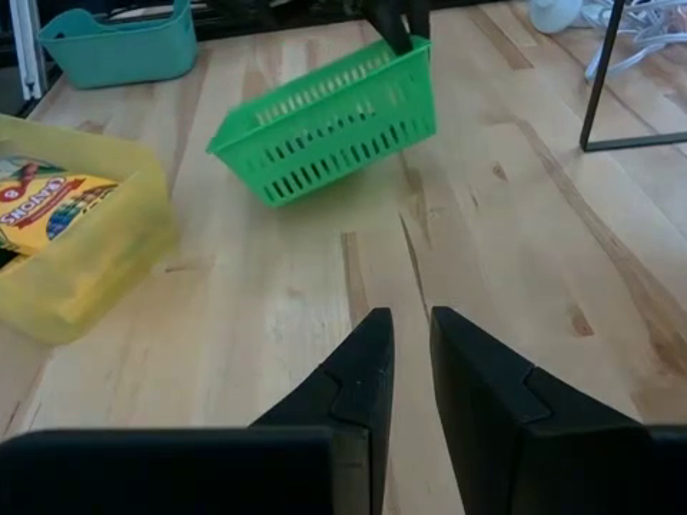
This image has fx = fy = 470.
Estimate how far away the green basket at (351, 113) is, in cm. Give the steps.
True span ≈ 13.7 cm
Edge pixels: (232, 169), (429, 76)
Span in pixels = sqrt((429 - 232)^2 + (169 - 76)^2) = 218 px
Depth = focal length * true span / span in pixels = 470 * 13.7 / 218 = 29.5 cm
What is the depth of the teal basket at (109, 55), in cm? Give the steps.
True span ≈ 14.9 cm
Edge pixels: (49, 52), (194, 35)
Span in pixels = sqrt((194 - 49)^2 + (52 - 35)^2) = 146 px
Depth = focal length * true span / span in pixels = 470 * 14.9 / 146 = 48.0 cm
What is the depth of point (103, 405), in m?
0.247
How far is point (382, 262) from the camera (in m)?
0.305
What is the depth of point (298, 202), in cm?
35.5
